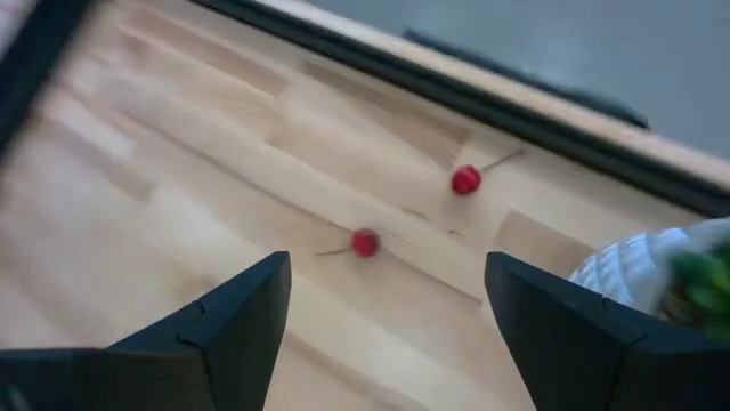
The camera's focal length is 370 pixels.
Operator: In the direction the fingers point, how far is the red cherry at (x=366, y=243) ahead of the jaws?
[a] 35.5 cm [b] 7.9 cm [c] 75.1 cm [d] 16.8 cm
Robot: [d]
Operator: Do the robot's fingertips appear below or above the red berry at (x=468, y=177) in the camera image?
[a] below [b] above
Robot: [a]
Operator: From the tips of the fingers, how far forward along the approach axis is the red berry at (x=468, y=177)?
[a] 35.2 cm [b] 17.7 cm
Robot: [b]
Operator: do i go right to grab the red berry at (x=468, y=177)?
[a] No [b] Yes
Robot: [b]
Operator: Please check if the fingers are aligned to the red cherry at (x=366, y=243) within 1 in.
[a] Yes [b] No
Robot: [b]
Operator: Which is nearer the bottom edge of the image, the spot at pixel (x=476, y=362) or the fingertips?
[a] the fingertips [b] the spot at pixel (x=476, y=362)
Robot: [b]
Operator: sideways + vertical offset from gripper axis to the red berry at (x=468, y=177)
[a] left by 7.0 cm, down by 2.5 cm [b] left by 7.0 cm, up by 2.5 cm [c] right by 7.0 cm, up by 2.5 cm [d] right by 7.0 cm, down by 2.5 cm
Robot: [d]
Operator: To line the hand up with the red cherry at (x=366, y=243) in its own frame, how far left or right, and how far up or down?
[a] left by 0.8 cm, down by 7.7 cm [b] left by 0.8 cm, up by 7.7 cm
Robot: [a]
